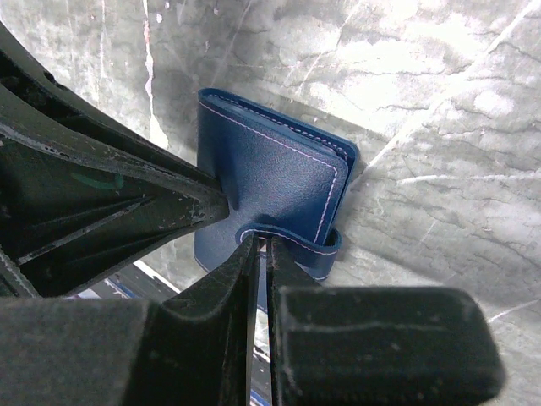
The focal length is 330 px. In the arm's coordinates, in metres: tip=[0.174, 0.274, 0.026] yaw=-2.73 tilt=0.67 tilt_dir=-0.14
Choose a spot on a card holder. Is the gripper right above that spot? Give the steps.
Card holder: at (282, 169)
Spot straight below the gripper: (293, 216)
Gap right in the image ≈ 0.004 m
Gap up in the image ≈ 0.034 m
Image right, in the arm's axes = (cos(yaw), sin(yaw)) = (cos(-2.73), sin(-2.73)) = (-0.916, -0.400)
Image up, in the arm's axes = (-sin(yaw), cos(yaw)) = (0.400, -0.916)
Move = gap right · image right + gap up · image up = 0.004 · (-0.916, -0.400) + 0.034 · (0.400, -0.916) = (0.010, -0.033) m
New position = tip + move = (0.174, 0.274) + (0.010, -0.033) = (0.184, 0.241) m
Length of the move = √(0.010² + (-0.033)²) = 0.034 m
Lined up (within 0.02 m)? 0.034 ≥ 0.02, so no
